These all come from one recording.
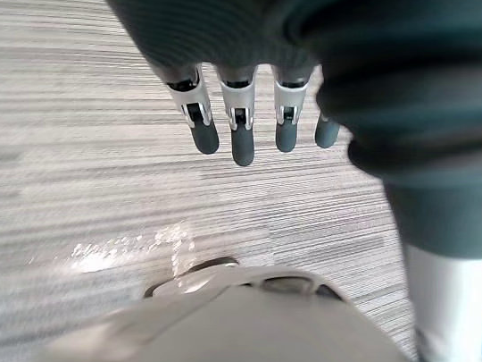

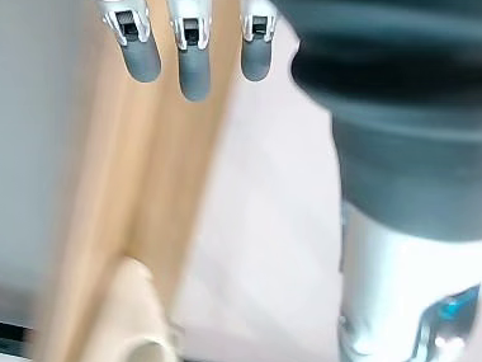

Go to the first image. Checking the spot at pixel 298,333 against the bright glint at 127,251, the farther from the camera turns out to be the bright glint at 127,251.
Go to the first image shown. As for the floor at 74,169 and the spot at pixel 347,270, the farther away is the spot at pixel 347,270.
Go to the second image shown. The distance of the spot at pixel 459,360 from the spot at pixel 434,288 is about 0.638 metres.
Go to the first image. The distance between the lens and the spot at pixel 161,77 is 0.103 metres.
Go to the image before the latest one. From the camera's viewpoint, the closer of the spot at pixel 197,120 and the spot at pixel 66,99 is the spot at pixel 197,120.
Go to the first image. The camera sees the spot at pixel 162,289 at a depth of 0.490 metres.
